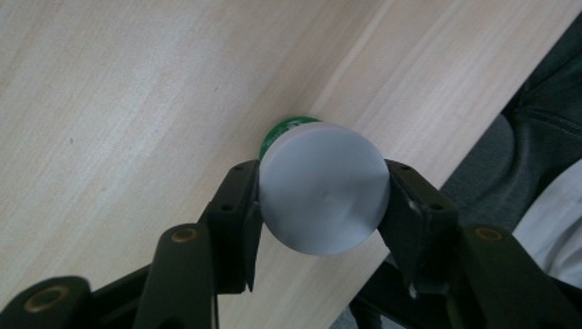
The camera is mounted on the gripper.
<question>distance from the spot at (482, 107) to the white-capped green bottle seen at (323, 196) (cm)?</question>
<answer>12.1</answer>
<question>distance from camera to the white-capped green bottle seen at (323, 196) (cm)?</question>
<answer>8.9</answer>
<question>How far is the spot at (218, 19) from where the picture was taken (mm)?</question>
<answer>126</answer>
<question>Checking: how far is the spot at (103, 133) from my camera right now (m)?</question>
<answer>0.128</answer>
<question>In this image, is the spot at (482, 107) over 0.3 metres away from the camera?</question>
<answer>no</answer>
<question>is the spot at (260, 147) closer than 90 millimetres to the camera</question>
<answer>no</answer>
